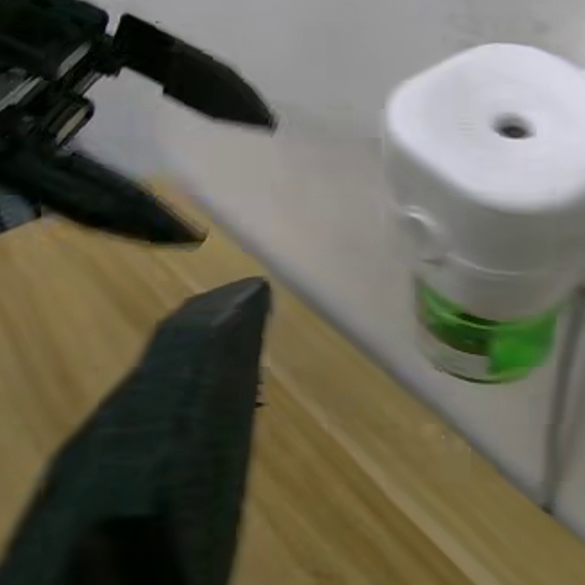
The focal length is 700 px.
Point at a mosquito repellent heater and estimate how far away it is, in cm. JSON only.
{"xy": [514, 151], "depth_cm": 16.0}
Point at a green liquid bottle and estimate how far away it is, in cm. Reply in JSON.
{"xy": [469, 347], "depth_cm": 19.0}
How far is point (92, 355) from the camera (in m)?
0.451
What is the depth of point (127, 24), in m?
0.280
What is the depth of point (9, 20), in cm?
24.4
